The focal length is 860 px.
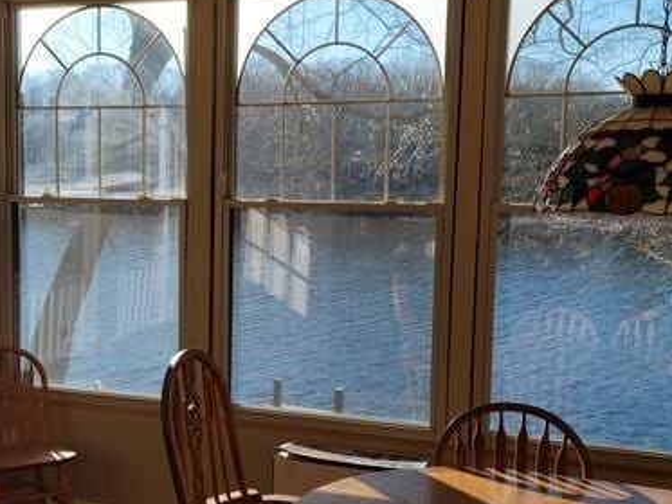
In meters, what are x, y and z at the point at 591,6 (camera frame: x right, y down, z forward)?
(0.92, -0.89, 3.23)

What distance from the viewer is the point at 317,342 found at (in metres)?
3.61

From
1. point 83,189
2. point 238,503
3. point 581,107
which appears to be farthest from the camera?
point 83,189

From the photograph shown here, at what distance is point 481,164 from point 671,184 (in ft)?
6.04

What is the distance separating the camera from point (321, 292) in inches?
141

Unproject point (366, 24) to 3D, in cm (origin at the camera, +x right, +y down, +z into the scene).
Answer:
(12, -91, 346)

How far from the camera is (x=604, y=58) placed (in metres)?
3.21

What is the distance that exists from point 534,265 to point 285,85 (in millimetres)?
1229

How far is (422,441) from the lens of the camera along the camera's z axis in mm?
3447

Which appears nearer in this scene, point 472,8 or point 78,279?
point 472,8

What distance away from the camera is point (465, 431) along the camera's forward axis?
3084 mm

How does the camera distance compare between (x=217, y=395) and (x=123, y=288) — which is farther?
(x=123, y=288)

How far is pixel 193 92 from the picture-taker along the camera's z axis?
3625 millimetres

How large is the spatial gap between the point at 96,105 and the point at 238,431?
1585 millimetres

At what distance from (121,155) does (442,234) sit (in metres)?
1.47

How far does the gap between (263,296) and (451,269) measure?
0.81 meters

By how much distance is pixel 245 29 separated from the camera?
361 centimetres

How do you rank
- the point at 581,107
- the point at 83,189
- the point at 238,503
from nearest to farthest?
the point at 238,503, the point at 581,107, the point at 83,189

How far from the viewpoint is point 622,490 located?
2.41 metres

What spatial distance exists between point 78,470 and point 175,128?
5.44 ft

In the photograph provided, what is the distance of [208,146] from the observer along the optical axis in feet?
11.9

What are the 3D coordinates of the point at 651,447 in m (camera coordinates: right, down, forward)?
(1.14, 0.71, 3.24)
